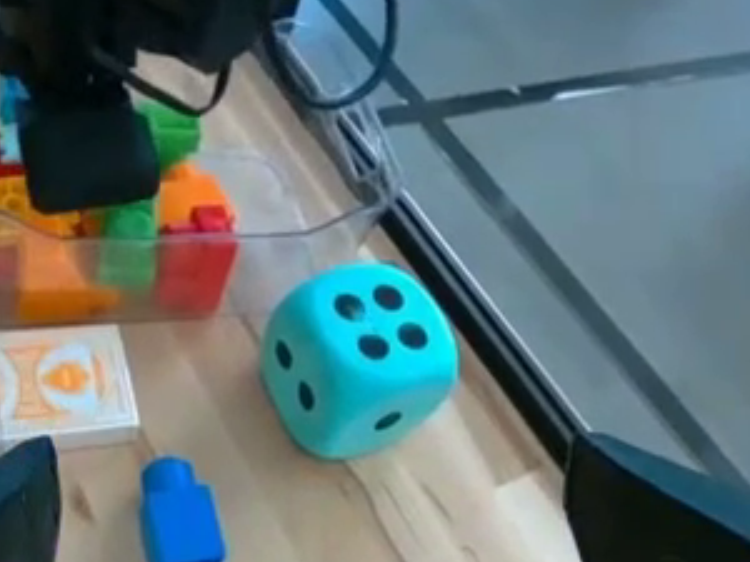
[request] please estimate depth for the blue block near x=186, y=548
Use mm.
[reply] 382 millimetres.
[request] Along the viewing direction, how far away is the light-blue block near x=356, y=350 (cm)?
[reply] The camera is 41.4 centimetres from the light-blue block near x=356, y=350.
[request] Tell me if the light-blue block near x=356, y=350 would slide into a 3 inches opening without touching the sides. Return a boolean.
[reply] false
